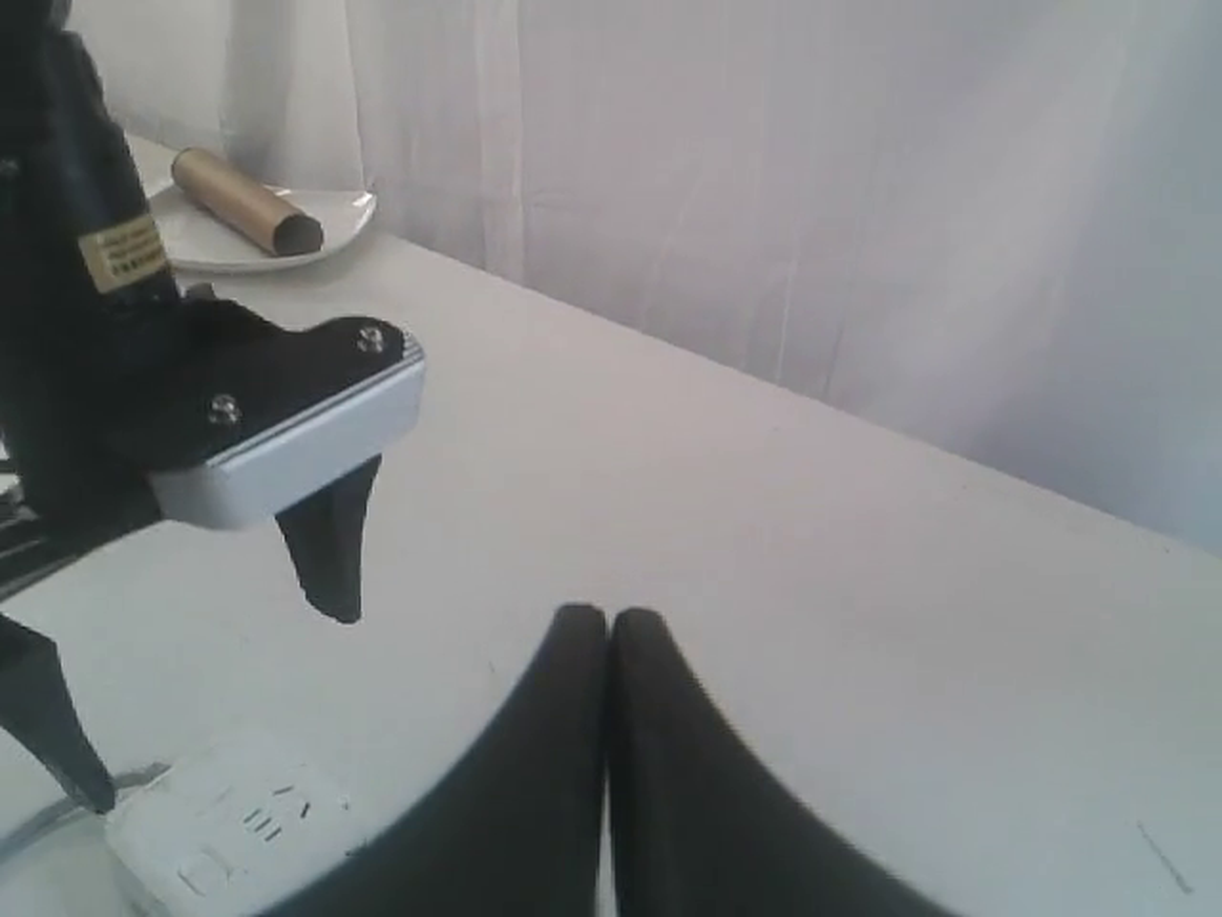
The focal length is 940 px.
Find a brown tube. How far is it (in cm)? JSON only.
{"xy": [239, 201], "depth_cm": 86.4}
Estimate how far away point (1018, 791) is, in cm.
44.9
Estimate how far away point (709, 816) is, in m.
0.07
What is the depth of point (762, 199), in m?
0.72
